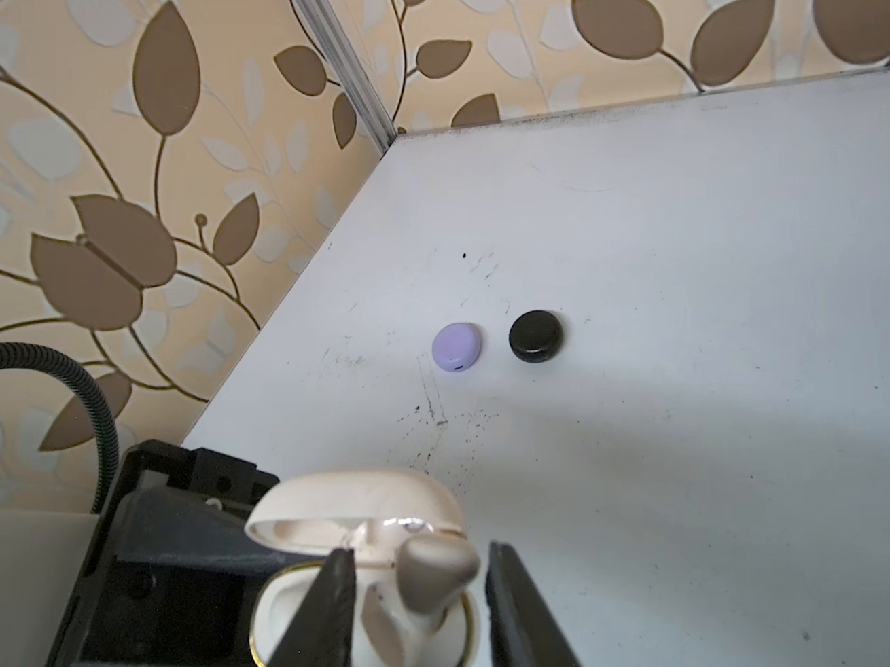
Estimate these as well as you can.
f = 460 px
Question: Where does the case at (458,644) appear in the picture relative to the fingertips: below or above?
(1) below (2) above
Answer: (1)

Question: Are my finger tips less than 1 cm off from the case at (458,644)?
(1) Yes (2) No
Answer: (2)

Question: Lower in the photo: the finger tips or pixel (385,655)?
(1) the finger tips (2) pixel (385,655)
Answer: (2)

